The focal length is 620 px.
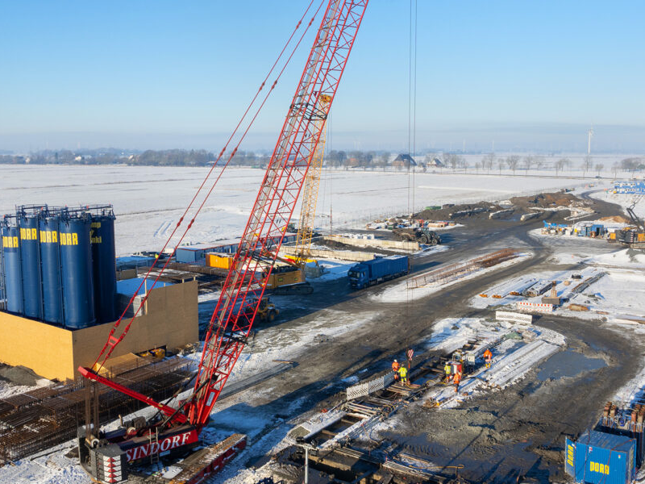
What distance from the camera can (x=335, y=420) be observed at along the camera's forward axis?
22.8m

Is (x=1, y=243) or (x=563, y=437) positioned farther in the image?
(x=1, y=243)

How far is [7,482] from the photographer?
60.2 feet

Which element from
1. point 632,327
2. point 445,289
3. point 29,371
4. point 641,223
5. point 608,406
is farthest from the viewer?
point 641,223

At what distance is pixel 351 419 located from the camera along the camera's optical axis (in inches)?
917

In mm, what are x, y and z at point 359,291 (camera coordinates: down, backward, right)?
(3581, -45136, 2651)

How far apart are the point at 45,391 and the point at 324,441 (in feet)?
38.7

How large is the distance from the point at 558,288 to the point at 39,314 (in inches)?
1356

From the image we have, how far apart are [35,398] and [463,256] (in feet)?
138

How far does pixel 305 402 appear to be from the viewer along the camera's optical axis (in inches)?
972

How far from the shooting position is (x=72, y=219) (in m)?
27.8

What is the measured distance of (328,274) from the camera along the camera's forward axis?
51315mm

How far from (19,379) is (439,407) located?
17.7 meters

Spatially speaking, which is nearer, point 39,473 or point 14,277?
point 39,473

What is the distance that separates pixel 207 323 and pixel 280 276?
9.15m

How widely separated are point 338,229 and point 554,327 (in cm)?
4186

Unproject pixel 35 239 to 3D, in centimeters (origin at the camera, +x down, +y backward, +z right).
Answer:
(-13, -2847, -1312)

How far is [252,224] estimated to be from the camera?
1302 inches

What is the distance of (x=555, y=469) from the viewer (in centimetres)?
1932

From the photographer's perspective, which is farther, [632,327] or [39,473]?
[632,327]

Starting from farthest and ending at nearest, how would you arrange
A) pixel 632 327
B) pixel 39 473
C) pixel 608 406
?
pixel 632 327 → pixel 608 406 → pixel 39 473

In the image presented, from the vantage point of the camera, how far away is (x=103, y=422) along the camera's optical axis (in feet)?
74.6

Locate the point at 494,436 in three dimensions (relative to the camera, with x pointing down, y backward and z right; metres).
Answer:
(6.70, -21.60, 5.95)
